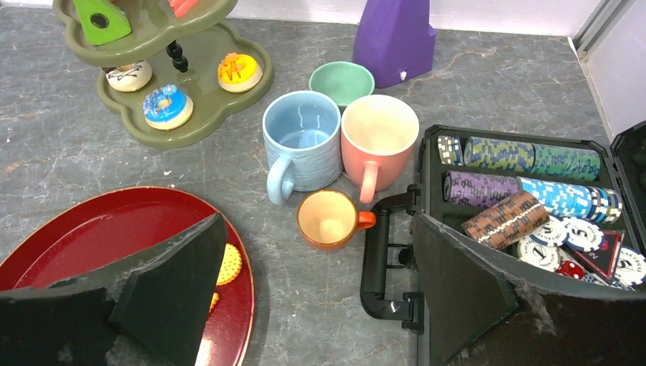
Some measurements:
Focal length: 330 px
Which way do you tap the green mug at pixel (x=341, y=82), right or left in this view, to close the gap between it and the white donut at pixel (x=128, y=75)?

left

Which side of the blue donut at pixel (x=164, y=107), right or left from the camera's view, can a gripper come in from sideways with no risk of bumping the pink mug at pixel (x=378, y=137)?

left

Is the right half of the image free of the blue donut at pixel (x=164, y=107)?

yes

